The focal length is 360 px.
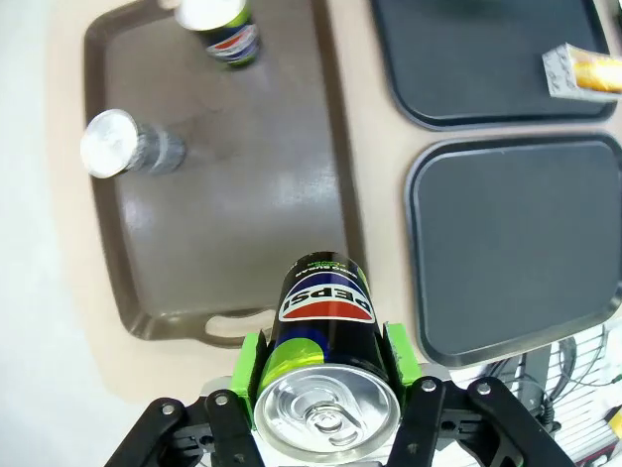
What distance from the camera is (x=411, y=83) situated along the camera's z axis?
34.9 cm

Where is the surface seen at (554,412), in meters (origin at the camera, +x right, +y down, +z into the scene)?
(0.522, 0.378, 0.573)

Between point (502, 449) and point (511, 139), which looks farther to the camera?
point (511, 139)

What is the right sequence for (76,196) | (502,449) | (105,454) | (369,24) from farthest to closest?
(105,454), (76,196), (369,24), (502,449)

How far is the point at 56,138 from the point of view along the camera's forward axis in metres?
0.36

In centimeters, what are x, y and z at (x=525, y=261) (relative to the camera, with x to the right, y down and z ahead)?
(25.8, 3.1, 37.8)

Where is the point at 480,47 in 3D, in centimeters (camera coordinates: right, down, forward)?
(19.1, -21.5, 33.9)

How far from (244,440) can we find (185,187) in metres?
0.33

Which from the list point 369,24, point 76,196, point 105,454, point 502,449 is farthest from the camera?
point 105,454

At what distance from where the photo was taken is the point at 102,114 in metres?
0.24

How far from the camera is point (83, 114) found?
0.33 metres

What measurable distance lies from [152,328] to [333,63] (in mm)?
359

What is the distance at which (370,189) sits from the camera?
370 millimetres

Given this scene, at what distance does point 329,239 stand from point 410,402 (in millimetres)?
289

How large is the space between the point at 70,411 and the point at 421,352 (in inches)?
21.41

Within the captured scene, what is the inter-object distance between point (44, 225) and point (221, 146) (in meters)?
0.27

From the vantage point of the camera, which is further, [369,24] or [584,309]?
[584,309]

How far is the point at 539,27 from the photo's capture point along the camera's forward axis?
1.084ft

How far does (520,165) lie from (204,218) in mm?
361

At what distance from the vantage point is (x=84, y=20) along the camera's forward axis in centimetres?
33.6

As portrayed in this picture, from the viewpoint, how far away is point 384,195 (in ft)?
1.22

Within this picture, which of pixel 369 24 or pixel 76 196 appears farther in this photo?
pixel 76 196

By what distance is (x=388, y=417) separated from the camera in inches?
4.06
